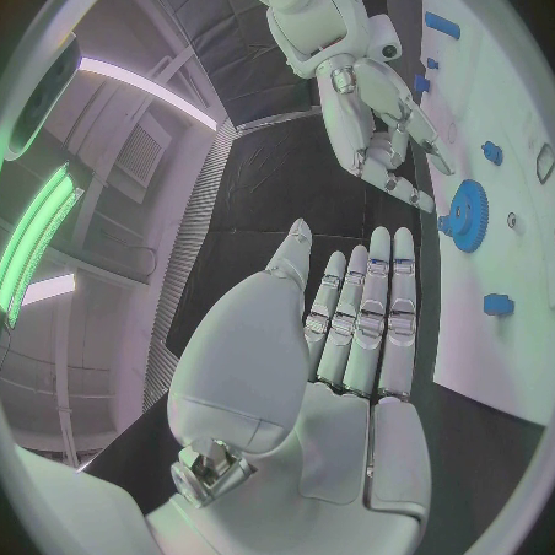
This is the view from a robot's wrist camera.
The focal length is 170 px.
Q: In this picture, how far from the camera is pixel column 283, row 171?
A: ~94.6 cm.
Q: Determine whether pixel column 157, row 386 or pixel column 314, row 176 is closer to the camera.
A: Pixel column 314, row 176.
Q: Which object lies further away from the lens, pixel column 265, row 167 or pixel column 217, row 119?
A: Pixel column 217, row 119.
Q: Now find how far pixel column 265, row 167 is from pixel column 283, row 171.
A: ~15.2 cm.
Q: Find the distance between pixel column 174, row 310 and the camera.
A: ~114.2 cm.
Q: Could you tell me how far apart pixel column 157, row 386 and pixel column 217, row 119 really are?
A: ~237.4 cm.
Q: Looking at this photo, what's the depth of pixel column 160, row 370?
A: ~108.0 cm.
